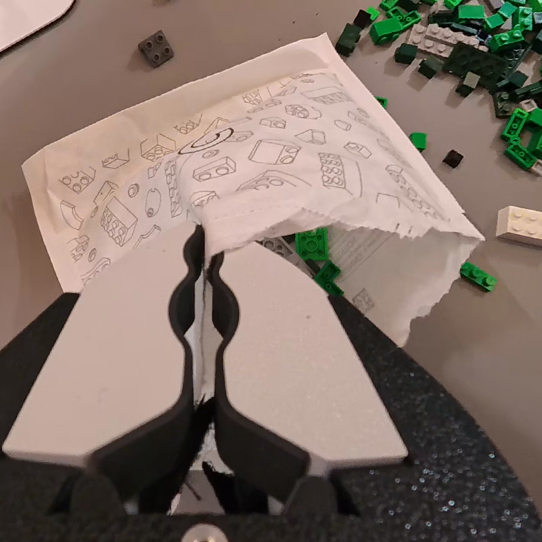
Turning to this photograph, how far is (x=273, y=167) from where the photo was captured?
0.447 feet

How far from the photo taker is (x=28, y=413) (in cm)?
6.4

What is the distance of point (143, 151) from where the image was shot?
9.43 inches

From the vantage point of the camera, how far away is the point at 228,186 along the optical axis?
0.136 m

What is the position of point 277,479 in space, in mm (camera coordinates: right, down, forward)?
(0, 34, 72)

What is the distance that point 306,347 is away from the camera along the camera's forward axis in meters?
0.085

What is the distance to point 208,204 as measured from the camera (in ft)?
0.430

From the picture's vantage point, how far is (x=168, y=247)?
0.109 m

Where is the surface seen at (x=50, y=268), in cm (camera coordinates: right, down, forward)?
(-12.8, -0.3, 22.2)

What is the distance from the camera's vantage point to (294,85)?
21.1cm

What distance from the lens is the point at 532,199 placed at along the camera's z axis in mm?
278
